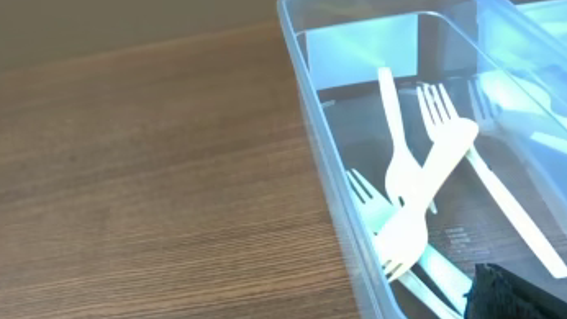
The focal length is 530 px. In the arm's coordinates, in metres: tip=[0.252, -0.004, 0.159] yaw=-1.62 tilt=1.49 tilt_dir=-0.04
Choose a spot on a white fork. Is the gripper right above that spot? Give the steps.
White fork: at (435, 100)
Going straight down, the gripper lands: below the picture
Gap right in the picture ≈ 0.146 m
Gap up in the picture ≈ 0.294 m
Picture right, in the arm's axes = (cos(yaw), sin(yaw)) = (cos(-1.62), sin(-1.62)) = (-0.049, -0.999)
Picture up, in the arm's axes = (-sin(yaw), cos(yaw)) = (0.999, -0.049)
Move = gap right × picture right + gap up × picture up = 0.146 × (-0.049, -0.999) + 0.294 × (0.999, -0.049) = (0.287, -0.160) m
Target = tip + move = (0.252, -0.004) + (0.287, -0.160) = (0.539, -0.164) m
Distance to move = √(0.287² + (-0.160)²) = 0.329 m
Lined up (within 0.02 m)? 0.329 ≥ 0.02, so no
